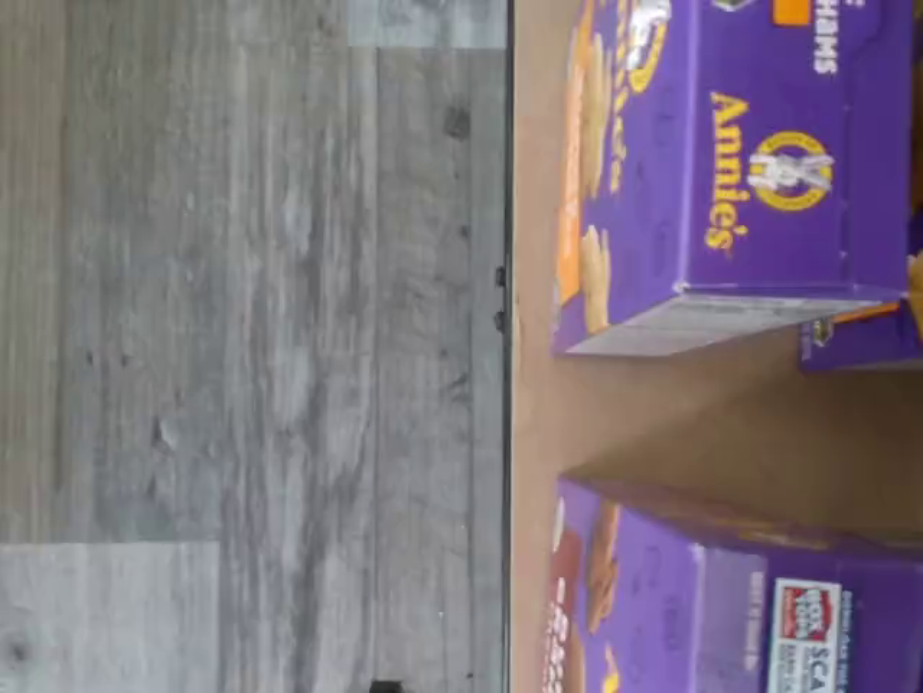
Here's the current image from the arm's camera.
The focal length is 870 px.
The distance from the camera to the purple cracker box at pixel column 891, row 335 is 11.6 in.
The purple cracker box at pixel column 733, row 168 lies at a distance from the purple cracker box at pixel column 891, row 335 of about 6.1 in.
